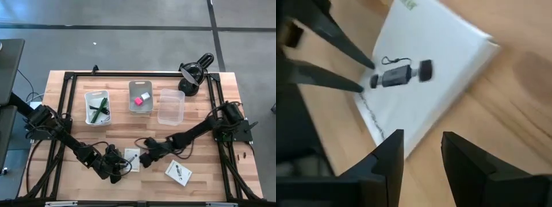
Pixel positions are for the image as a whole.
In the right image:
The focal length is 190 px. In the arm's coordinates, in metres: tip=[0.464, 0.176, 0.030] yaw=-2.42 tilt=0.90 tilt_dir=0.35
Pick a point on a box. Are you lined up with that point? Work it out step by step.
Box: at (432, 64)
Going straight down, the gripper lands at: (457, 128)
Error right in the picture ≈ -0.017 m
Error up in the picture ≈ 0.046 m
Picture right, in the arm's axes = (cos(yaw), sin(yaw)) = (cos(-2.42), sin(-2.42)) = (-0.751, -0.661)
Picture up, in the arm's axes = (-sin(yaw), cos(yaw)) = (0.661, -0.751)
Move = error right × picture right + error up × picture up = -0.017 × (-0.751, -0.661) + 0.046 × (0.661, -0.751) = (0.043, -0.023) m
Goal = tip + move = (0.464, 0.176) + (0.043, -0.023) = (0.507, 0.153) m
Distance to move = √(0.043² + (-0.023)²) = 0.049 m
Lined up (within 0.02 m)? 0.049 ≥ 0.02, so no
